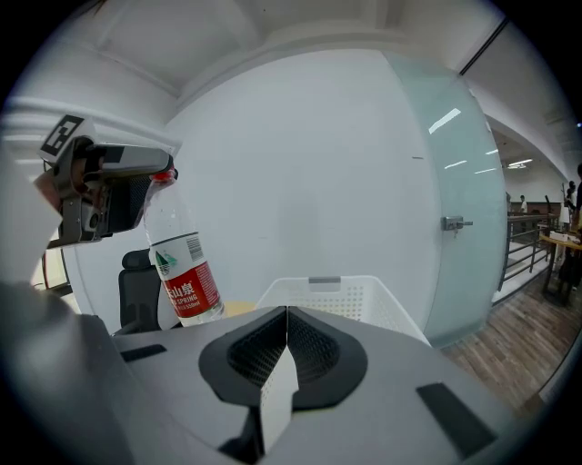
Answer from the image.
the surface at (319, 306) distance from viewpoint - 33 cm
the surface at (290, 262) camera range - 85 cm
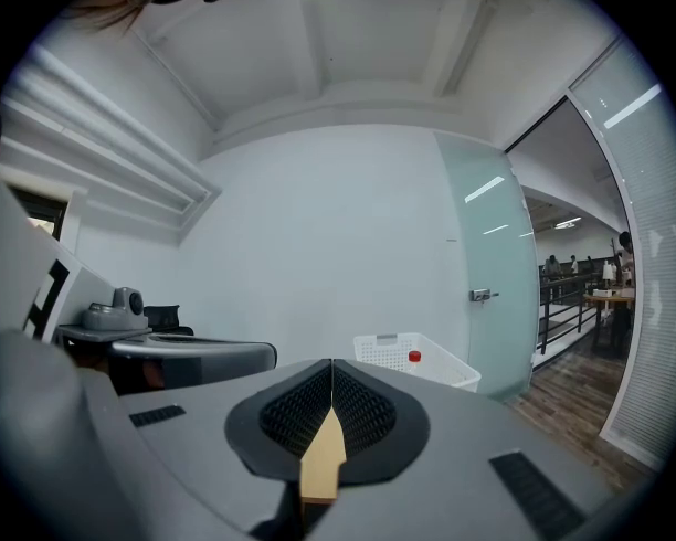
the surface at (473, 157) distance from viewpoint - 104 cm
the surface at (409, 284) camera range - 106 cm
